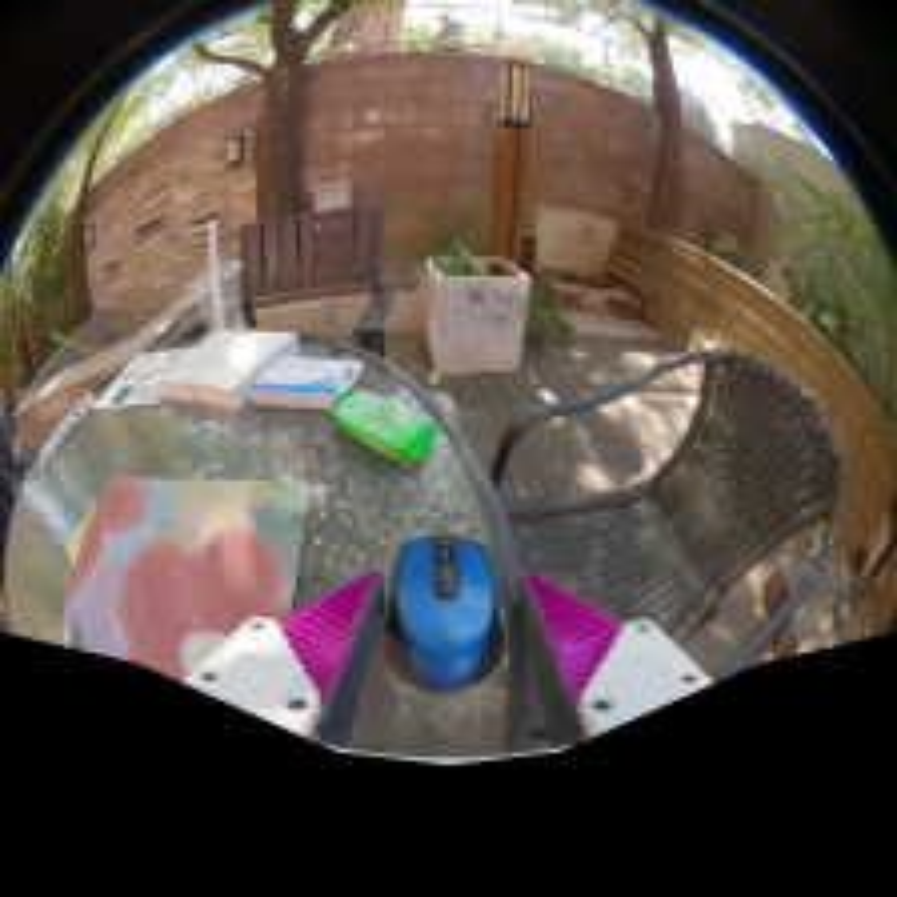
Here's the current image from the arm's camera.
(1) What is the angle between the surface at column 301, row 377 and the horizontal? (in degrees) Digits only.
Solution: 2
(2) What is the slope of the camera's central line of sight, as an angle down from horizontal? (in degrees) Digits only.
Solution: 45
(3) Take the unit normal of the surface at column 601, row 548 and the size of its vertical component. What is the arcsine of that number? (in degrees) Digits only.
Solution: 88
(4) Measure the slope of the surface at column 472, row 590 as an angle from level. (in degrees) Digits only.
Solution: 11
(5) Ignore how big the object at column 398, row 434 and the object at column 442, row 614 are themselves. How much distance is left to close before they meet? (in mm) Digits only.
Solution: 82
